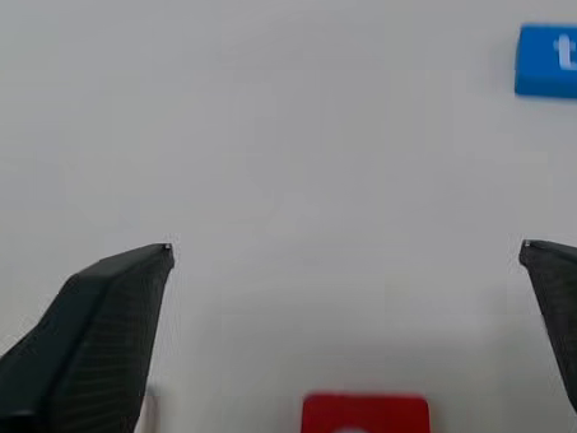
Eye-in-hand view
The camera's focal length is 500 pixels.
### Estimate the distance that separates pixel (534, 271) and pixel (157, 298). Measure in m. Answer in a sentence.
Measured point to point, pixel (534, 271) and pixel (157, 298) are 0.074 metres apart.

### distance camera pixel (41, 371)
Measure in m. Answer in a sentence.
Pixel (41, 371) sits 0.061 metres from the camera.

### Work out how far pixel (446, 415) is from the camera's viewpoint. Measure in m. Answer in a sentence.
Measured from the camera, pixel (446, 415) is 0.117 metres away.

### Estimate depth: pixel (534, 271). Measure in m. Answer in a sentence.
The depth of pixel (534, 271) is 0.099 metres.

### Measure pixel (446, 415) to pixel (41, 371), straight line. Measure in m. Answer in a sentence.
The 3D distance between pixel (446, 415) and pixel (41, 371) comes to 0.092 metres.

